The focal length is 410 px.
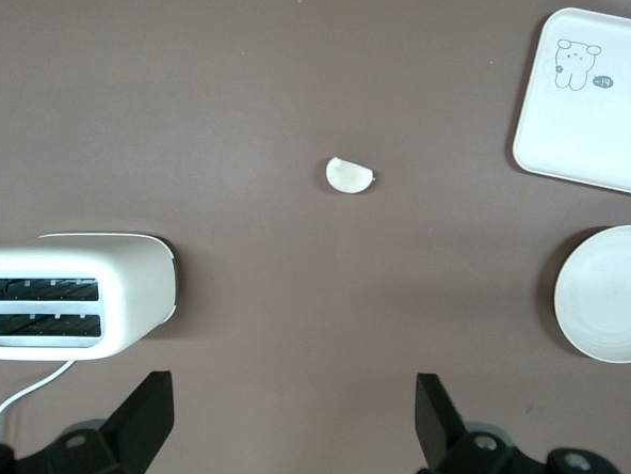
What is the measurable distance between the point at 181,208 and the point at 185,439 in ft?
1.19

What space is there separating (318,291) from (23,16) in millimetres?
570

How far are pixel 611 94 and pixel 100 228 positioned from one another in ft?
2.47

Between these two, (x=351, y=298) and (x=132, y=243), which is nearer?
(x=132, y=243)

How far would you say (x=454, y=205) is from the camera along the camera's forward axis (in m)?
0.59

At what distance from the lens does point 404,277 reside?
60.8 centimetres

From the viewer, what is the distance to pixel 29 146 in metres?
0.60

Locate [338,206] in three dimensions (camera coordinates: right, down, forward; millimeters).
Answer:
(33, -44, 600)

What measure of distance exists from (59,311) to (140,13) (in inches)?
16.31

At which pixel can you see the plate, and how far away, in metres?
(612, 294), 0.596 metres

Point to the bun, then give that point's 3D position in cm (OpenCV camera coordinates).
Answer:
(349, 176), at (4.5, -8.1, 55.9)

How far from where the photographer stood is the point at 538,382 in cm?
61.8

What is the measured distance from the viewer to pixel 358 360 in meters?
0.62

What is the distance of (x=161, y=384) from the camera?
5.49 inches

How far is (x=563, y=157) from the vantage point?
0.58 metres

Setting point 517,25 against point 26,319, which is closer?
point 26,319

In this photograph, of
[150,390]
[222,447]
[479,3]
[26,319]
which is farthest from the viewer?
[222,447]

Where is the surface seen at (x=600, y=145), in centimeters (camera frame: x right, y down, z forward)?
(40.1, -12.8, 57.3)

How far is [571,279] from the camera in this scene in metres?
0.59
